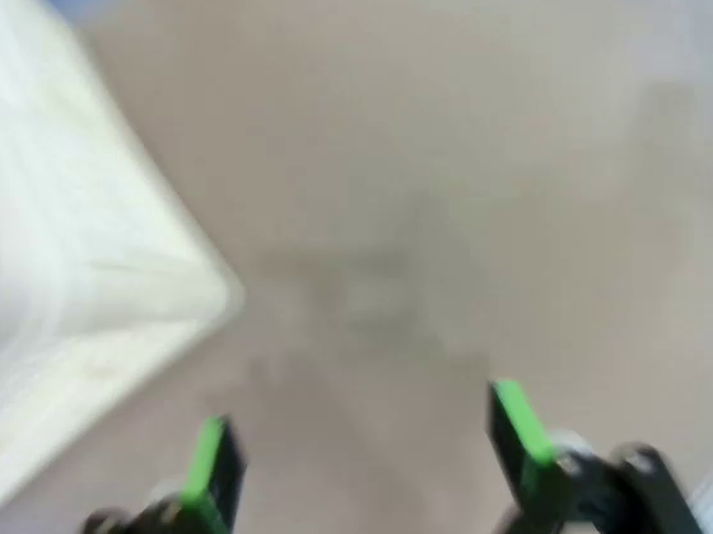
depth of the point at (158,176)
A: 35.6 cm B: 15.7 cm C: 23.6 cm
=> C: 23.6 cm
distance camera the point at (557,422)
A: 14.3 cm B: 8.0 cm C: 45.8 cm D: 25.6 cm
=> D: 25.6 cm
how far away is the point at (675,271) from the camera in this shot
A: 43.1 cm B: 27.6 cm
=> B: 27.6 cm
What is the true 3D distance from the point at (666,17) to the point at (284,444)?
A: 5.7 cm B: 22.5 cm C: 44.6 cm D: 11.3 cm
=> C: 44.6 cm
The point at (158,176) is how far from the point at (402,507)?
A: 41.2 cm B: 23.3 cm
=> B: 23.3 cm
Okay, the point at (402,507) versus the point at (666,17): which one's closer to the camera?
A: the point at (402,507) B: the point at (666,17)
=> A: the point at (402,507)
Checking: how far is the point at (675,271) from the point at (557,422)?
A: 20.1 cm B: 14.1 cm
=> B: 14.1 cm
